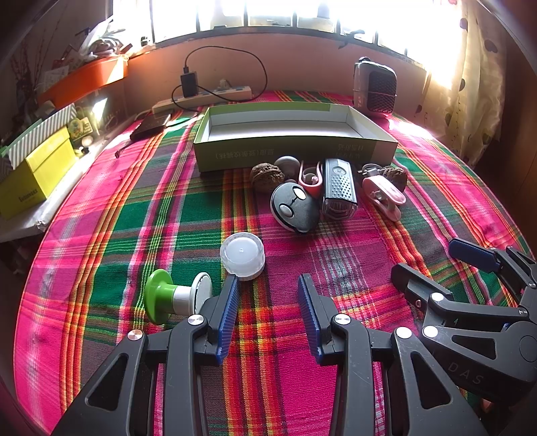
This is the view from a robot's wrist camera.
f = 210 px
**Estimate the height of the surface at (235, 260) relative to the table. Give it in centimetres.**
about 1.6 cm

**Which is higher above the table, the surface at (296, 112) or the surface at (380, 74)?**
the surface at (380, 74)

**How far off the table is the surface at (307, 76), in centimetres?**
about 4.9 cm

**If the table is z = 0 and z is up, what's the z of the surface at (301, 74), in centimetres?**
about 5.5 cm

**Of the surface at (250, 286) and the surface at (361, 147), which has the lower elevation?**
the surface at (250, 286)

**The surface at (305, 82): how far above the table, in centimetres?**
about 2.7 cm

